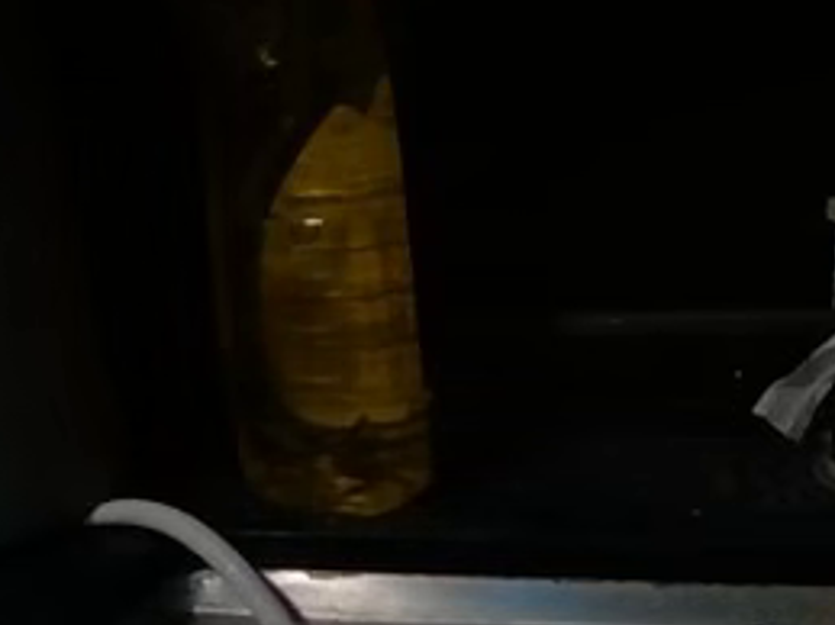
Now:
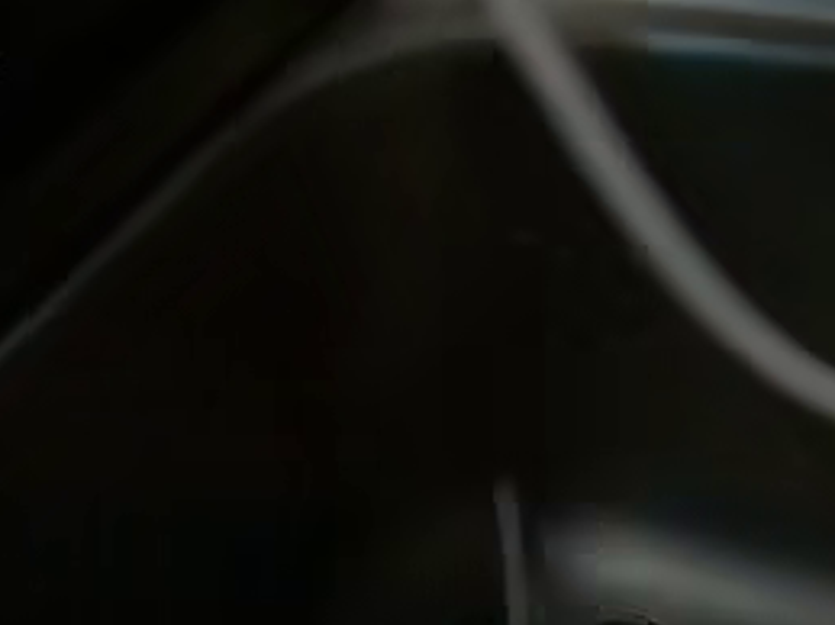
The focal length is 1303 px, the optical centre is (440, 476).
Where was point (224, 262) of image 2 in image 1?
out of view
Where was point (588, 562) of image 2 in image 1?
out of view
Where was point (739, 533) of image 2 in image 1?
out of view
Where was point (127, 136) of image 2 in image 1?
out of view
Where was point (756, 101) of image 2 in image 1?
out of view
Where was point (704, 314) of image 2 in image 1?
out of view
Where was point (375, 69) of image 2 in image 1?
out of view
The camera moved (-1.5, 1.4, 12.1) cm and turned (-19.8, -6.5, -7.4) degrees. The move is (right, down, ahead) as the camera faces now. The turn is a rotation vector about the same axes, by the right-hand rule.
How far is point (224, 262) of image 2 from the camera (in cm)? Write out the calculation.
Match in image 1: out of view, so can't triangulate
Depth by eye ≈ 30.3 cm
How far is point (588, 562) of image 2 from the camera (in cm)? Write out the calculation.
Match in image 1: out of view, so can't triangulate
Depth by eye ≈ 41.3 cm
